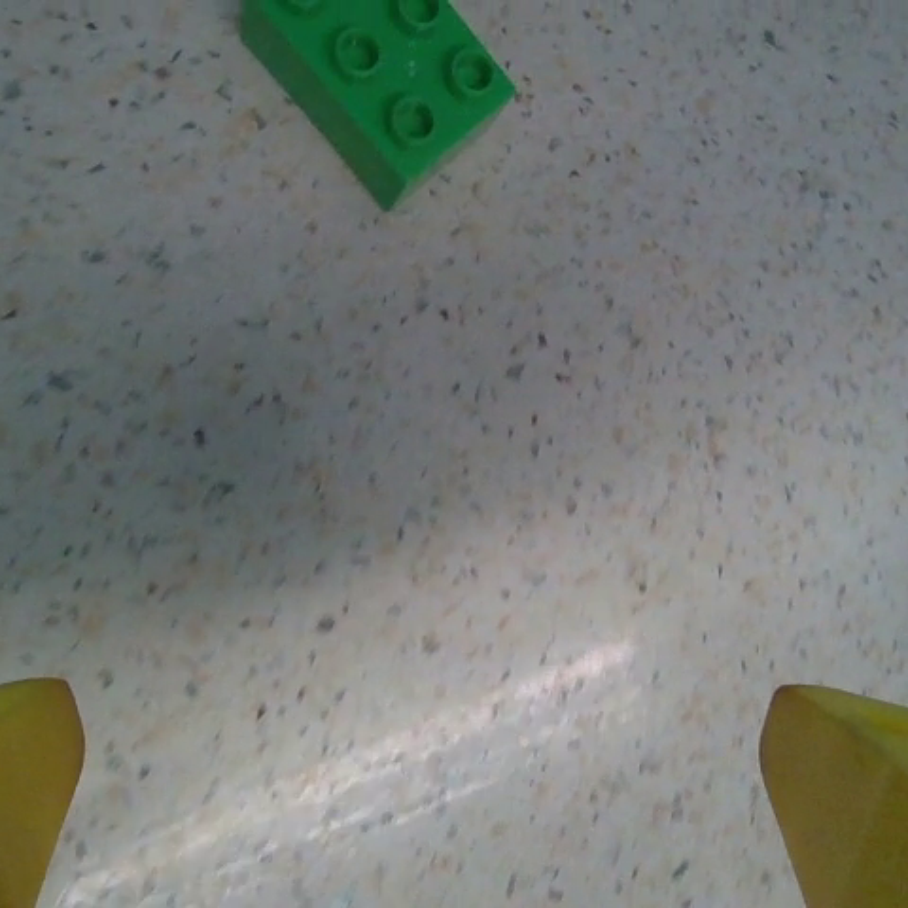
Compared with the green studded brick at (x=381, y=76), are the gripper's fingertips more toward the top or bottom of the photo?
bottom

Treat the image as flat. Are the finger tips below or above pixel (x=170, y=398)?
below

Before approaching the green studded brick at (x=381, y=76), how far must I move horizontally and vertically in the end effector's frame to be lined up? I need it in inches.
left: 0.3; up: 2.9

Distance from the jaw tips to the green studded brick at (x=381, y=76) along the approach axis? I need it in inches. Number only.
3.7

